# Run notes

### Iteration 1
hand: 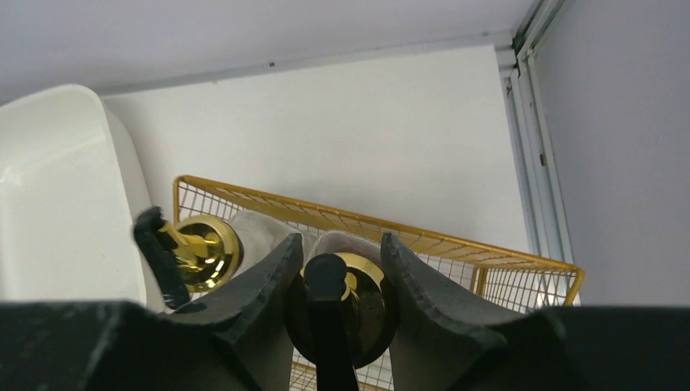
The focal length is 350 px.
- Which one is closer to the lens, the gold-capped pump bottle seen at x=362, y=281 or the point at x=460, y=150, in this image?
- The closer one is the gold-capped pump bottle seen at x=362, y=281.
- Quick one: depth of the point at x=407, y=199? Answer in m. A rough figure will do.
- Approximately 0.45 meters.
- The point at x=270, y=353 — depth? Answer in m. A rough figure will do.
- Roughly 0.08 meters.

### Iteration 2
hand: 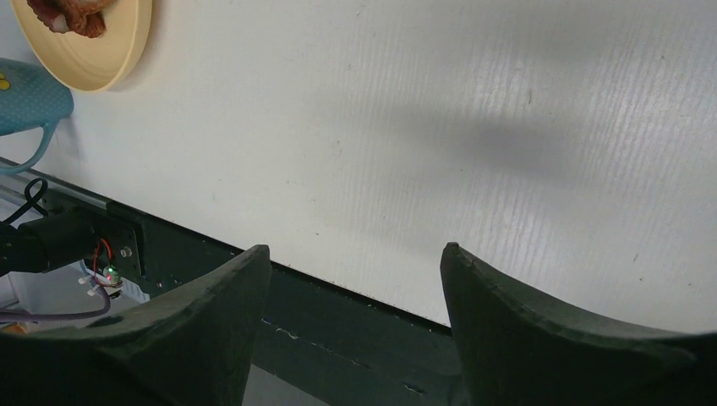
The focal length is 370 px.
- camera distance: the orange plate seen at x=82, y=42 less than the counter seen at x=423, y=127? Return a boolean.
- false
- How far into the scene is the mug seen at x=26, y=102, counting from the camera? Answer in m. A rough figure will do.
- 0.36 meters from the camera.
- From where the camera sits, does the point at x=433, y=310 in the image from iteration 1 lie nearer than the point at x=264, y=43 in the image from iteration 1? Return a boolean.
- true
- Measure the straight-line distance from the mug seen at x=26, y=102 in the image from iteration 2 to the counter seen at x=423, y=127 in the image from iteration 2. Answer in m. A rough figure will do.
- It's about 0.40 meters.
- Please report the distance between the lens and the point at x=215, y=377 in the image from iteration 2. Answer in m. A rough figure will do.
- The point at x=215, y=377 in the image from iteration 2 sits about 0.09 meters away.
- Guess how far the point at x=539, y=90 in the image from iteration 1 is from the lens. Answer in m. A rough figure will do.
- 0.49 meters.
